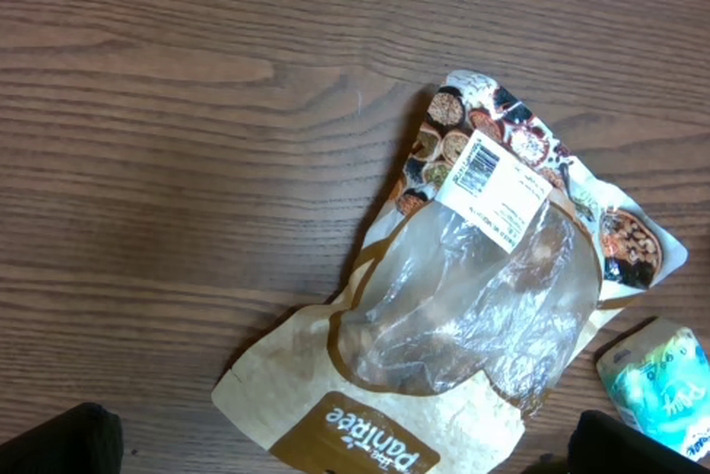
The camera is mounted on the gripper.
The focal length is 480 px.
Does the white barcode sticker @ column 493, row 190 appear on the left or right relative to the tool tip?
right
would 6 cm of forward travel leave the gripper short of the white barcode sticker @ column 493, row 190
yes
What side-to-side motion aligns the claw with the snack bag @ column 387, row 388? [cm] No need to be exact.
2 to the right
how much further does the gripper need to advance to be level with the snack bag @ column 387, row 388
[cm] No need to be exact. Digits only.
10
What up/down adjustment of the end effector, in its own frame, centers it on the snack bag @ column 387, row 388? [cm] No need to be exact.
8 down
